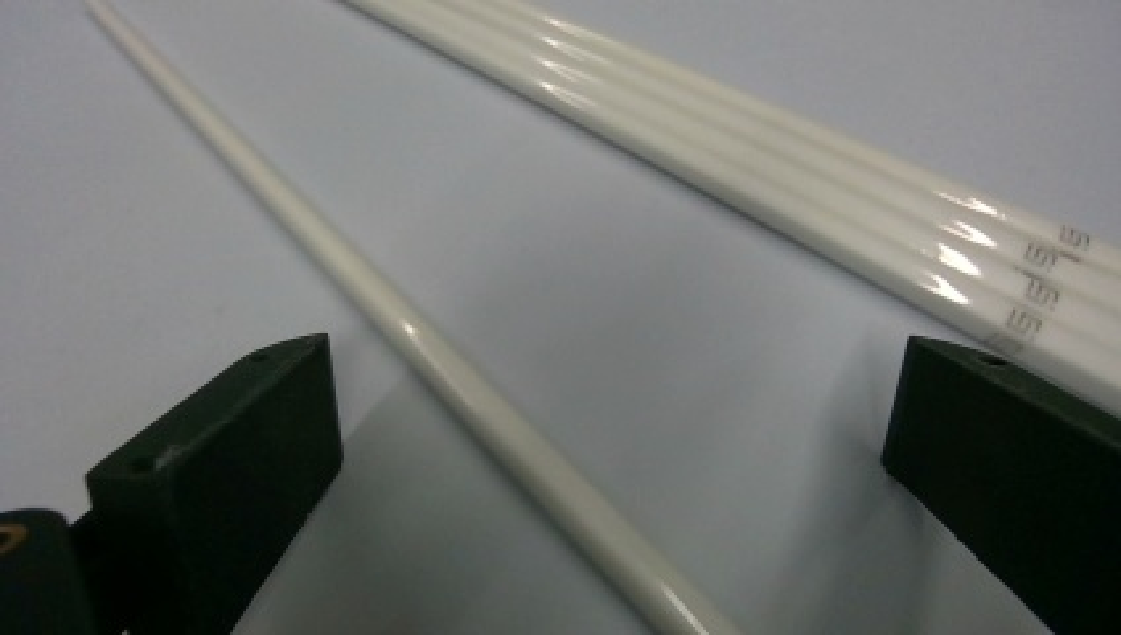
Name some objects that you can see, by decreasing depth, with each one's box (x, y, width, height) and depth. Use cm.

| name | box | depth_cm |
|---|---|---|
| white chopstick | [352, 0, 769, 413] | 10.4 |
| white chopstick | [87, 0, 651, 635] | 9.1 |

